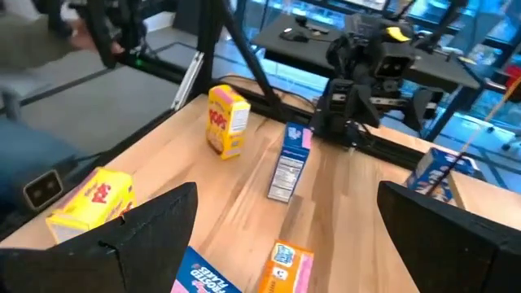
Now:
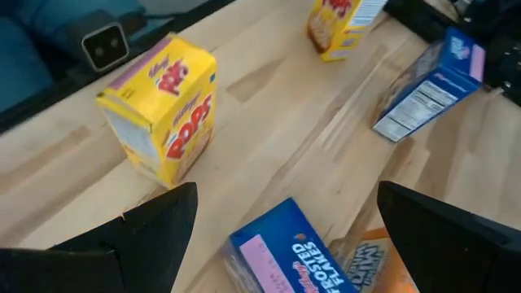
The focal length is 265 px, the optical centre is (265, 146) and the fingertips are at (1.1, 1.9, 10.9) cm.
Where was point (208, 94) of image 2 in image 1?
[129, 200]
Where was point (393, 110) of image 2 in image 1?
[274, 180]
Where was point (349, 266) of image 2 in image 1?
out of view
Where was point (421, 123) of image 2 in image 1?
[294, 183]
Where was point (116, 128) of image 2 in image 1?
[59, 239]
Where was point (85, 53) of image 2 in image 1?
[25, 197]
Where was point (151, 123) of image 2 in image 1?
[89, 224]
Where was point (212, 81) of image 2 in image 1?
[131, 191]
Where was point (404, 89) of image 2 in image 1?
[276, 164]
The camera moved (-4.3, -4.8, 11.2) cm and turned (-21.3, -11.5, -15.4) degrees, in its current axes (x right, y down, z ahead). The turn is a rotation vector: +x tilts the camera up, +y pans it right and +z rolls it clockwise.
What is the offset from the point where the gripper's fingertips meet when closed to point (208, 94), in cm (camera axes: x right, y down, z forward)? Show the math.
Same point in image 1: (129, 200)
Lens distortion: small
With the camera's turn undone = (129, 200) rotated by (21.3, 11.5, 15.4) degrees = (193, 72)
Parallax in y = 72 - 94 = -22 px
Pixels from centre = 72 - 146 = -74 px
Depth = (focal length × move down - pixels from centre × move ahead) / parallax = (265 × (-4.8) - (-74) × 11.2) / (-22) = (-1272 - (-828.8)) / (-22) = -443.2 / (-22) = 20.1 cm
Right of the camera = (x - centre x) × depth / focal length = (208 - 265) × 20.1 / 265 = -4.3 cm
Down from the camera = (y - centre y) × depth / focal length = (94 - 146) × 20.1 / 265 = -3.9 cm
Offset = (right, down, depth) - fingertips = (-4.3, -3.9, 20.1) - (1.1, 1.9, 10.9) = (-5.4, -5.8, 9.2) cm
Between the fingers? no
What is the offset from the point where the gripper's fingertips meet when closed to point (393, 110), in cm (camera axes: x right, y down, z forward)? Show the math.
Same point in image 1: (274, 180)
Lens distortion: small
With the camera's turn undone = (274, 180) rotated by (21.3, 11.5, 15.4) degrees = (333, 89)
Parallax in x = 333 - 393 = -60 px
Pixels from centre = 333 - 265 = 68 px
Depth = (focal length × move right - pixels from centre × move ahead) / parallax = (265 × (-4.3) - 68 × 11.2) / (-60) = (-1139.5 - 761.6) / (-60) = -1901.1 / (-60) = 31.7 cm
Right of the camera ≈ 15.5 cm
Down from the camera ≈ -4.4 cm
Offset = (right, down, depth) - fingertips = (15.5, -4.4, 31.7) - (1.1, 1.9, 10.9) = (14.4, -6.3, 20.8) cm
Between the fingers? no
